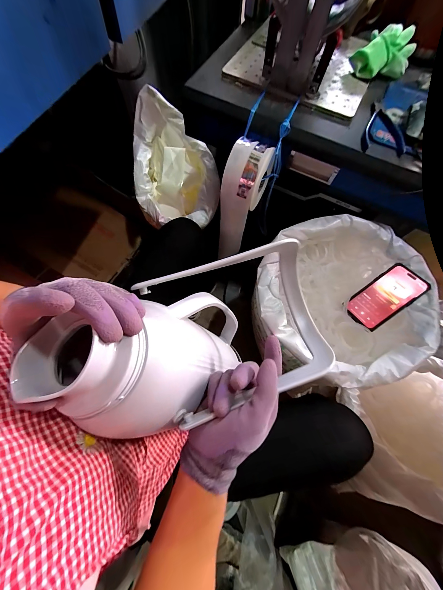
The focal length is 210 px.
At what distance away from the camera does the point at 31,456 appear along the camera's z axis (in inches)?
6.82

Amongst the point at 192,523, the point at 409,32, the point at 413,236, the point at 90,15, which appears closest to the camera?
the point at 192,523

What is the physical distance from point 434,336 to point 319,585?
1.892 feet

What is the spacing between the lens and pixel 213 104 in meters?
0.445

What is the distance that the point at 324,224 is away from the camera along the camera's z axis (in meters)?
0.489

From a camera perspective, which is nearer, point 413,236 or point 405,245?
point 405,245

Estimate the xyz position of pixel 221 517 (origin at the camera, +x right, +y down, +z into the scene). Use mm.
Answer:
(0, 222, 211)

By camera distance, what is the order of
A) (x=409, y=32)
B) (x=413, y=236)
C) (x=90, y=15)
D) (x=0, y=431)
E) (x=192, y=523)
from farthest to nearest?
(x=413, y=236), (x=409, y=32), (x=90, y=15), (x=192, y=523), (x=0, y=431)

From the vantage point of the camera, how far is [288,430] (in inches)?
14.10

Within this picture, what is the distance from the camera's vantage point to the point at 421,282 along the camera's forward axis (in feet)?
1.481

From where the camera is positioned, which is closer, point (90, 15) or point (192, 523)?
point (192, 523)

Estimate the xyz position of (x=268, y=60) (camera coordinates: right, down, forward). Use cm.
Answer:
(9.1, -45.2, 40.8)

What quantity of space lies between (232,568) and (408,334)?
2.481ft

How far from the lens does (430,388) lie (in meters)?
0.614

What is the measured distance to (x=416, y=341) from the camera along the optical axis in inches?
16.28

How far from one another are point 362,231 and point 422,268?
0.148 meters

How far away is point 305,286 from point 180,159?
0.555 m

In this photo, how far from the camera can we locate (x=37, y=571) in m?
0.138

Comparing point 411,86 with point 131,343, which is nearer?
point 131,343

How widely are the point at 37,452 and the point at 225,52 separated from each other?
2.497 feet

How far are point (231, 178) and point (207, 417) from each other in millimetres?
425

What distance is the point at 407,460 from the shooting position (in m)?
0.532

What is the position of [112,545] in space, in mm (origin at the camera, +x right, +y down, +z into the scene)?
(-98, 224, 189)
